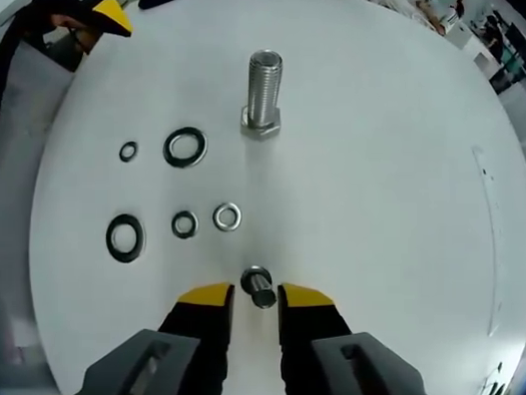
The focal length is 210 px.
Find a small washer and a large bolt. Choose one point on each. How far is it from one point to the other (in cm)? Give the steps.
Small washer: at (226, 207), depth ≈ 14.3 cm
Large bolt: at (260, 116), depth ≈ 14.0 cm
Gap in the image plane ≈ 6.6 cm
Depth gap = 14.3 - 14.0 = 0.3 cm
Straight-line distance = sqrt(gap in the image plane^2 + depth gap^2) = sqrt(6.6^2 + 0.3^2) = 6.6 cm
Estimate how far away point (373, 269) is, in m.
0.129
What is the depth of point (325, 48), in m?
0.201
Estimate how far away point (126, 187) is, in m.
0.147
